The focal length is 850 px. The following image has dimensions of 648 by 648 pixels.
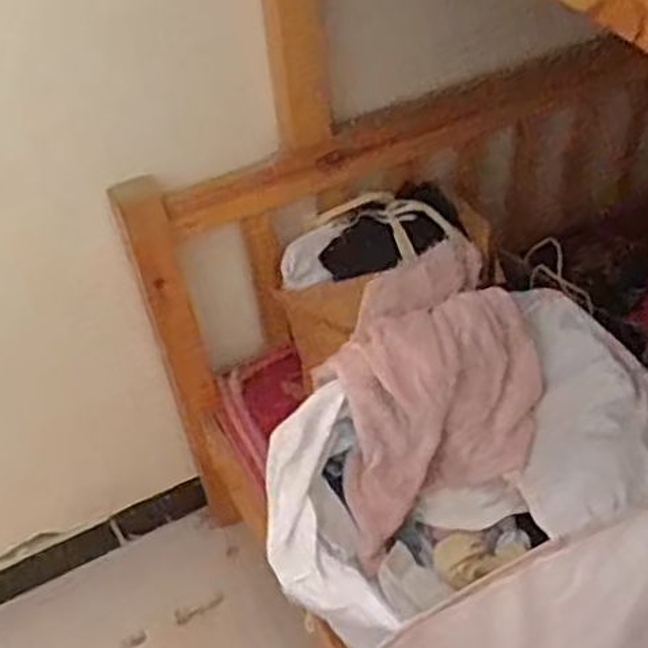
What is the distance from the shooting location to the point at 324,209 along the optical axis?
5.331ft

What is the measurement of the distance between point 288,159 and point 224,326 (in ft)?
1.21

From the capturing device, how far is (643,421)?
1.15 m

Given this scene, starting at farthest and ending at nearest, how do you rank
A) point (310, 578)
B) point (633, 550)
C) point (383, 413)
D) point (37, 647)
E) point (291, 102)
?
point (37, 647), point (291, 102), point (383, 413), point (310, 578), point (633, 550)

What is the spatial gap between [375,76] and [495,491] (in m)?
0.70

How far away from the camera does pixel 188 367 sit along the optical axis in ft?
5.46

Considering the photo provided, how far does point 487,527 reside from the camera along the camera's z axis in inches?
51.32

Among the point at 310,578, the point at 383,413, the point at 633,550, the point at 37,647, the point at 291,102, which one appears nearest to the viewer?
the point at 633,550

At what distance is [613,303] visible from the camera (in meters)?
1.57

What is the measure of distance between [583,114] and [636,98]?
4.28 inches

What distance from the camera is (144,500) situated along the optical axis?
1907mm

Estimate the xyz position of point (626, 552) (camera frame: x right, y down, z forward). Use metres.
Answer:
(0.344, 0.260, 0.917)

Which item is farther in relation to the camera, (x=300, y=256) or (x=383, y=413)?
(x=300, y=256)

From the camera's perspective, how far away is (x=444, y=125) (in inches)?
58.12

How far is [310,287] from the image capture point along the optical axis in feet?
4.87

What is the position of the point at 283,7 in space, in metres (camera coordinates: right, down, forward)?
(-0.057, -0.477, 1.350)

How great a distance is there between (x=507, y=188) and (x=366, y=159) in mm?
263

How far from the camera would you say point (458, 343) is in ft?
4.15

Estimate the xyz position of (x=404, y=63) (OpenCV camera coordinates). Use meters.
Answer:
(0.132, -0.416, 1.397)

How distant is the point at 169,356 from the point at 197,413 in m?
0.14

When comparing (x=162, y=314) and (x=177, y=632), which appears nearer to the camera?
(x=162, y=314)

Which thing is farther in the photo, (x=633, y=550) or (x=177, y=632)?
(x=177, y=632)

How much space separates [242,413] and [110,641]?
61.5 centimetres
